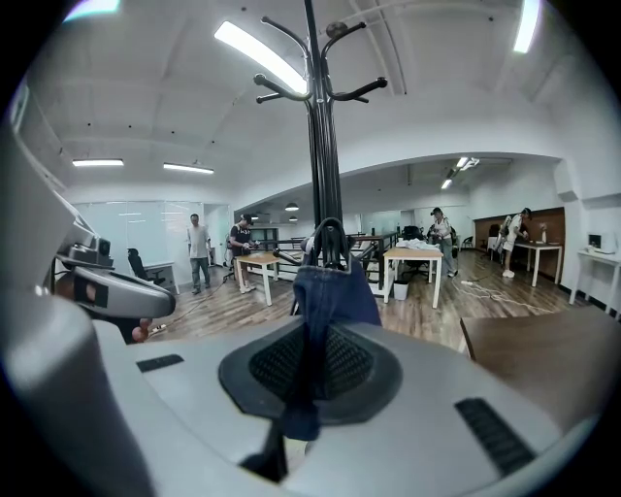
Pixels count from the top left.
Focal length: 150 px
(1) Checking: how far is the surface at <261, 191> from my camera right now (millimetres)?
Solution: 3533 millimetres
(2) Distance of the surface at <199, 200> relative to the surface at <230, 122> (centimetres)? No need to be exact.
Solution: 237 centimetres
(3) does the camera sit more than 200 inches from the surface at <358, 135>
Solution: no
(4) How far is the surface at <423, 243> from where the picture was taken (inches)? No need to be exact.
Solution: 81 inches
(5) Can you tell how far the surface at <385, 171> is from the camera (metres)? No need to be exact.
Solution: 3.98 metres
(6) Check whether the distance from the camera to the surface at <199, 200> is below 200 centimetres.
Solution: no
